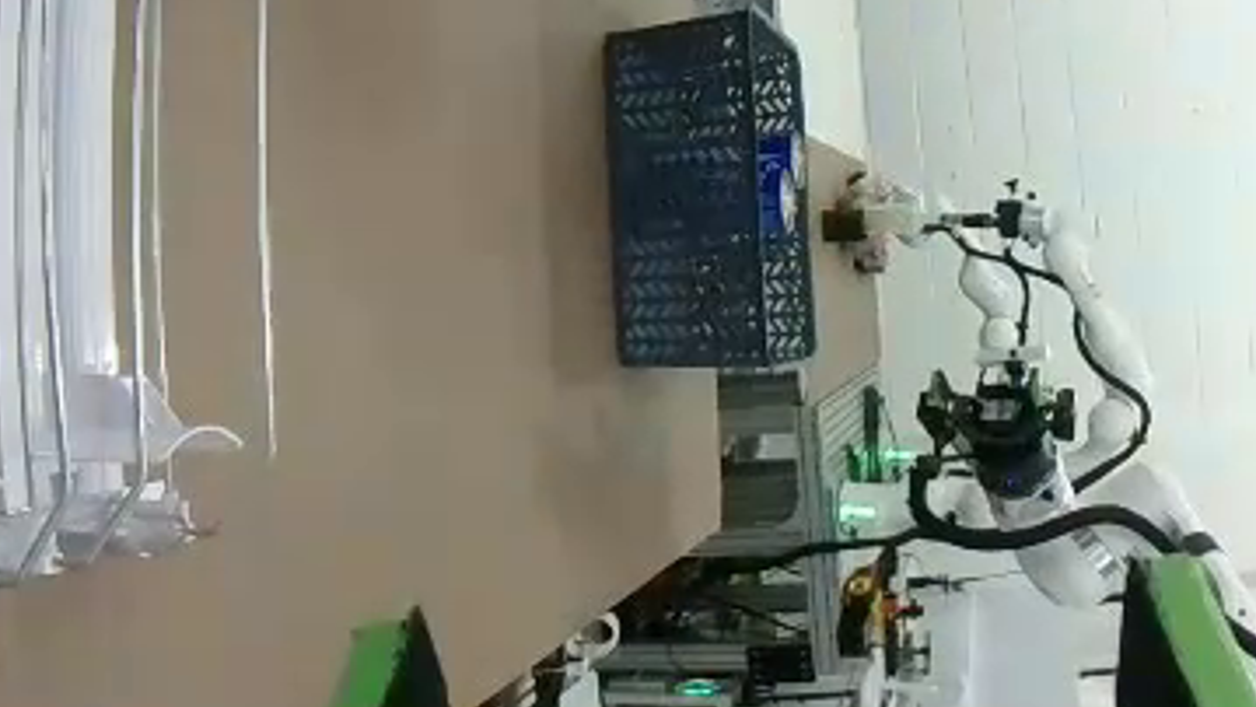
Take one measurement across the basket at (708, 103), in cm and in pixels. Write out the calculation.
Real size: about 27.2 cm
Edges: (698, 17), (718, 367)
Size in pixels = sqrt((718 - 698)^2 + (367 - 17)^2) = 351 px
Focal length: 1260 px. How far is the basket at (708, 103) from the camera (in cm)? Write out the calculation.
Depth = focal length * real size / size in pixels = 1260 * 27.2 / 351 = 97.6 cm
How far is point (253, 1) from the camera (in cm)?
54.3
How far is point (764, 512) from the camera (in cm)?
298.7
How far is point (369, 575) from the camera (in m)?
0.610
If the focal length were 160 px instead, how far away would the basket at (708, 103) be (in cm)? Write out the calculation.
Depth = focal length * real size / size in pixels = 160 * 27.2 / 351 = 12.4 cm
